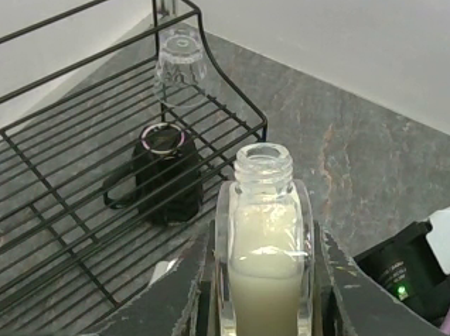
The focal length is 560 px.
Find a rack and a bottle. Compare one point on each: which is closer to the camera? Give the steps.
Rack: pixel (40, 257), depth: about 64.7 cm
Bottle: pixel (263, 220), depth: about 11.5 cm
Depths: 11.5 < 64.7
Closer: bottle
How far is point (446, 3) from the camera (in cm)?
78.3
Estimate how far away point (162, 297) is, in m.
0.095
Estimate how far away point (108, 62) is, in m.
0.890
